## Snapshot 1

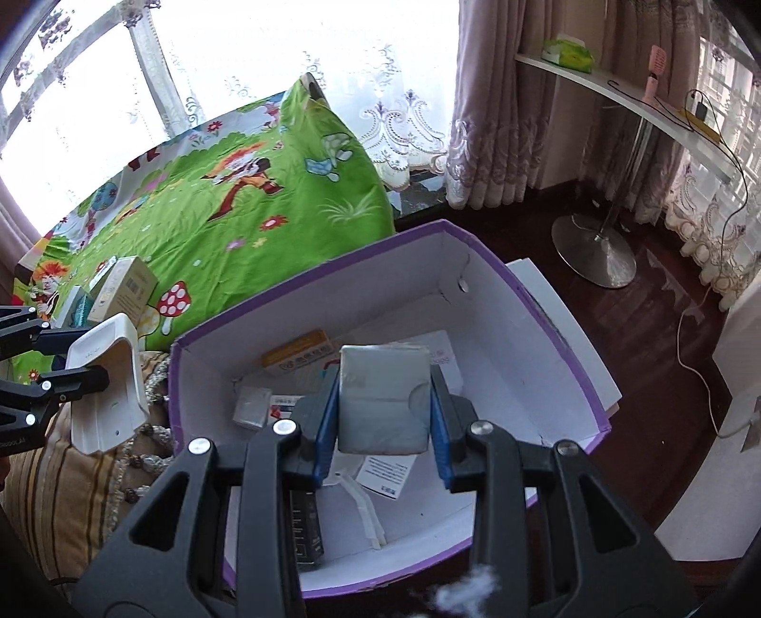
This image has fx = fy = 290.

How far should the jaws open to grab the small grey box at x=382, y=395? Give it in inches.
1.3 in

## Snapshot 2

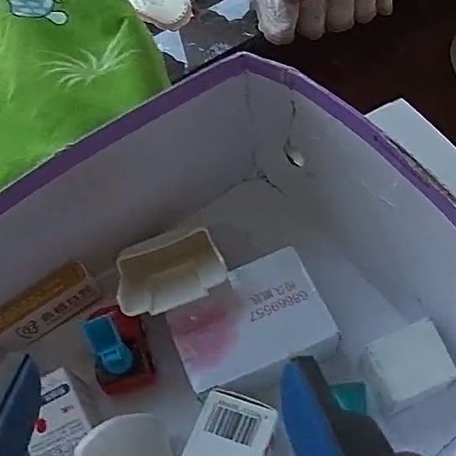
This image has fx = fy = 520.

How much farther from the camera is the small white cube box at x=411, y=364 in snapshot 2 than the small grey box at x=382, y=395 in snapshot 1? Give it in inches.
6.2 in

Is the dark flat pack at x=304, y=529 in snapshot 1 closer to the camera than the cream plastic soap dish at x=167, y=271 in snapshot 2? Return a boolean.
true

